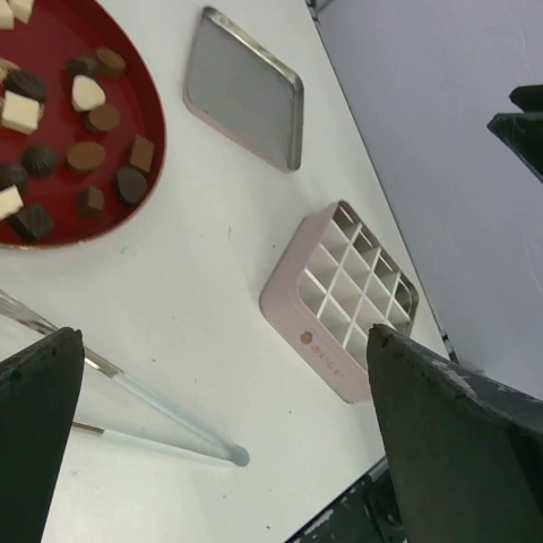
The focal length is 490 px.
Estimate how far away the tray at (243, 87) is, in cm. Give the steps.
Real span ≈ 18.6 cm
Edge pixels: (191, 52), (303, 126)
Span in pixels = √((303 - 191)² + (126 - 52)²) = 134 px
Depth = focal length × real span / span in pixels = 490 × 18.6 / 134 = 68.0 cm
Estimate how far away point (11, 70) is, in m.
0.41
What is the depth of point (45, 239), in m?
0.40
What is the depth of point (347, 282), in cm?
57.1
